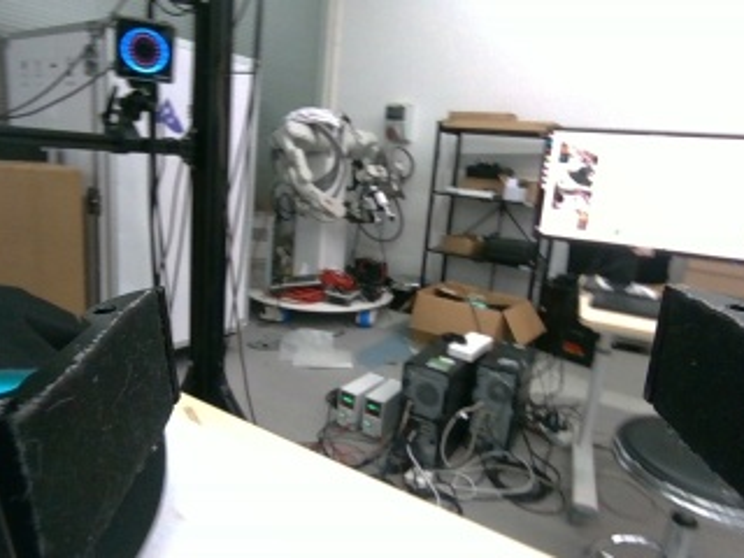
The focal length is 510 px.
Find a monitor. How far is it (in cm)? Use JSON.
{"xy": [661, 194], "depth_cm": 154.1}
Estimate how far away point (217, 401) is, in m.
1.59
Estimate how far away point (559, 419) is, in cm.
210.4
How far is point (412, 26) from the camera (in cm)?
354.9
